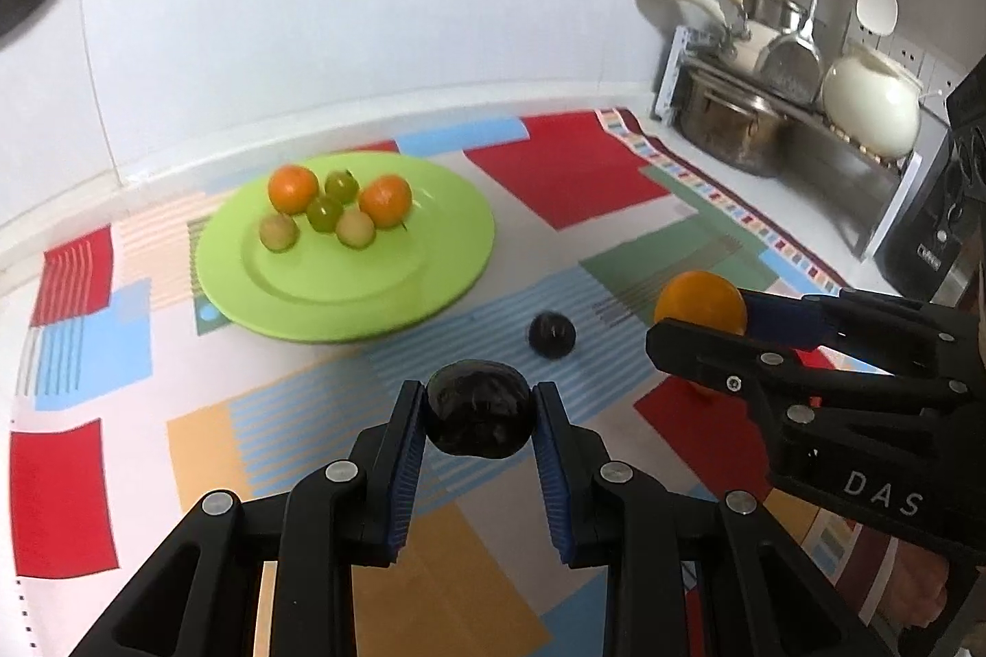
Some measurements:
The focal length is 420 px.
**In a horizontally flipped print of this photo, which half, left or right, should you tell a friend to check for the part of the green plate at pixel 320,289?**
Right

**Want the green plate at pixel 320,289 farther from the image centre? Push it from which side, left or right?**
Right

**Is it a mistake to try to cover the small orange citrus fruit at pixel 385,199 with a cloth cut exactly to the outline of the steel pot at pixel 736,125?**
No

